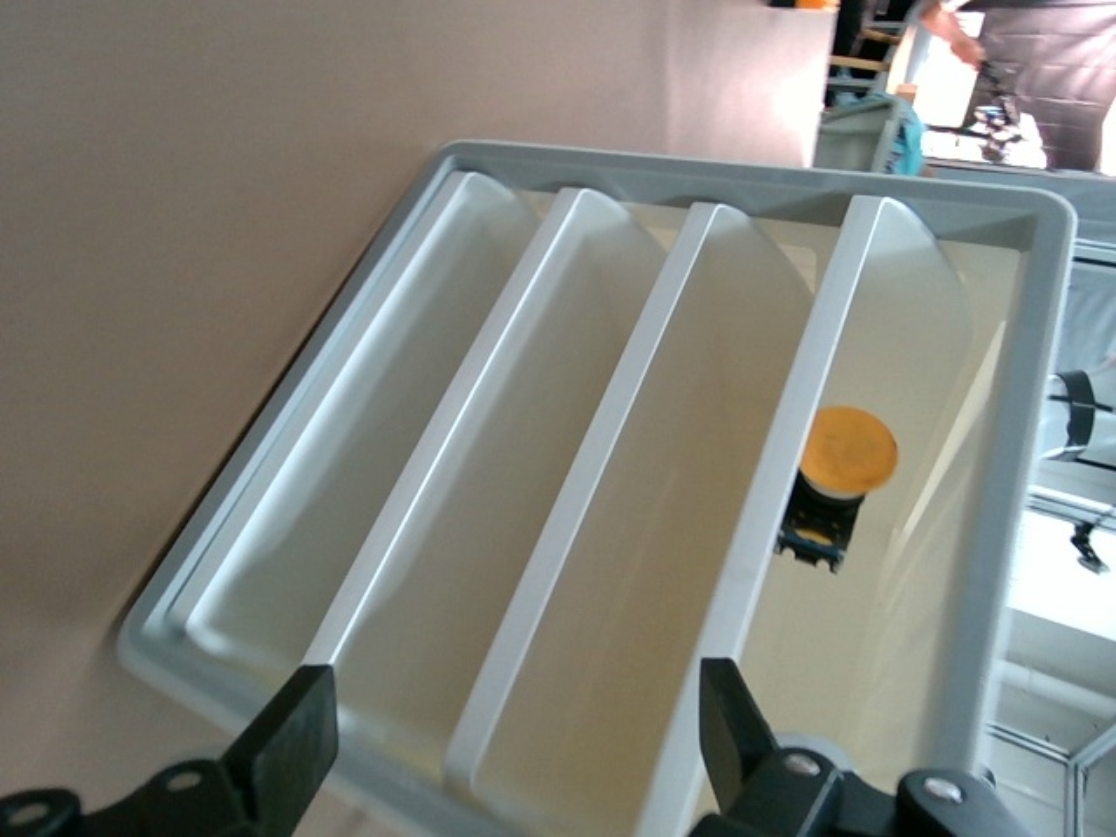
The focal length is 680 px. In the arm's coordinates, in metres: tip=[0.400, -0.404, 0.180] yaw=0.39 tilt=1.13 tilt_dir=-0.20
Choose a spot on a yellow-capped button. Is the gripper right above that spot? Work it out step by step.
Yellow-capped button: at (837, 480)
Where the gripper would land: (78, 458)
Gap right in the picture: about 0.136 m
Gap up in the picture: about -0.017 m
Picture right, in the arm's axes = (cos(yaw), sin(yaw)) = (cos(0.39), sin(0.39)) = (0.925, 0.380)
Picture up, in the arm's axes = (-sin(yaw), cos(yaw)) = (-0.380, 0.925)
Move = gap right * picture right + gap up * picture up = 0.136 * (0.925, 0.380) + (-0.017) * (-0.380, 0.925) = (0.132, 0.036) m
Target = tip + move = (0.400, -0.404) + (0.132, 0.036) = (0.532, -0.368) m
Distance to move = sqrt(0.132^2 + 0.036^2) = 0.137 m
Lined up (within 0.02 m)? 0.137 >= 0.02, so no
